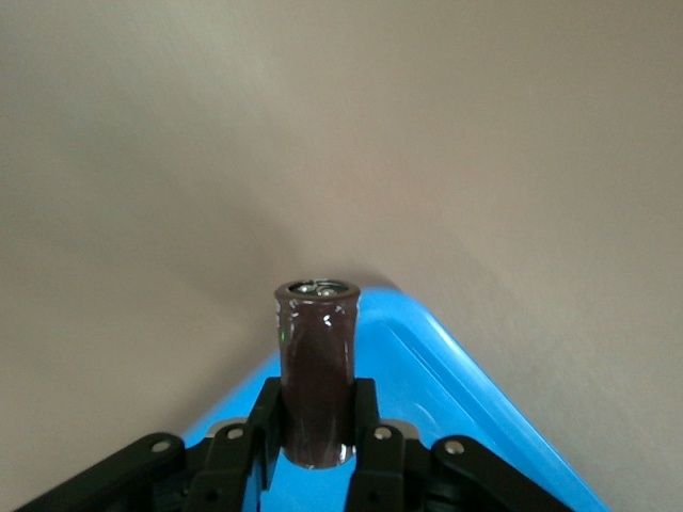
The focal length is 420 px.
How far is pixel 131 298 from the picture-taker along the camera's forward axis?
0.820ft

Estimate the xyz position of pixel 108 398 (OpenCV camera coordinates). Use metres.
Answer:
(-0.147, 0.086, 0.255)

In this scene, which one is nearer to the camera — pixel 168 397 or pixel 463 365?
pixel 463 365

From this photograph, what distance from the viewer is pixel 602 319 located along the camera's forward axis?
242mm

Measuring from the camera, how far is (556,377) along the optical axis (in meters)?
0.245

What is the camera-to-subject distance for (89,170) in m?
0.245

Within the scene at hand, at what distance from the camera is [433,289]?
24.3 centimetres

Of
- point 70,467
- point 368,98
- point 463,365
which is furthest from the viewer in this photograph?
point 70,467

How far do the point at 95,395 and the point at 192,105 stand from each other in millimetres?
187

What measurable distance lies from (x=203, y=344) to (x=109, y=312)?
61mm

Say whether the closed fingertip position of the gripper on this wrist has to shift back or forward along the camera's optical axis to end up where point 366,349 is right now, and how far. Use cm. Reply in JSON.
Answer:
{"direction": "forward", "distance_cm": 7.9}

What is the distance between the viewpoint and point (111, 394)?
25.4 cm

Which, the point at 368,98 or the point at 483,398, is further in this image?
the point at 368,98

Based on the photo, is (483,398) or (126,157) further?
(126,157)

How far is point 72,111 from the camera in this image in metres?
0.243

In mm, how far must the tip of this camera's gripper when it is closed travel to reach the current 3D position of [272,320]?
94

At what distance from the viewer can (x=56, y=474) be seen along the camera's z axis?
259 mm

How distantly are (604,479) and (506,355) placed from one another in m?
0.098

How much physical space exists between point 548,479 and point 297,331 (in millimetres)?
172

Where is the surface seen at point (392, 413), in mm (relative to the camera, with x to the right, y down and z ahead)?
(28, 91, 247)

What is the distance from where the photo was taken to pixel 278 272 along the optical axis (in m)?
0.246

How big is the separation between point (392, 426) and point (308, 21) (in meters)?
0.220

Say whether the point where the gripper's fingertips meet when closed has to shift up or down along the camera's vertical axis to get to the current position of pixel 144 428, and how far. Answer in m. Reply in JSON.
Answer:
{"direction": "down", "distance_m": 0.042}

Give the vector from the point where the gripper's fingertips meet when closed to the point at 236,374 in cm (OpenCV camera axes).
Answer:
(-5.6, 0.7, 8.7)

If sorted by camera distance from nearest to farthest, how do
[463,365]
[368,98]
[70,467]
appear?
[463,365], [368,98], [70,467]

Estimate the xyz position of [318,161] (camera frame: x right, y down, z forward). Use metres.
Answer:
(-0.015, -0.057, 0.240)

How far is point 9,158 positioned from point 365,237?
21.9cm
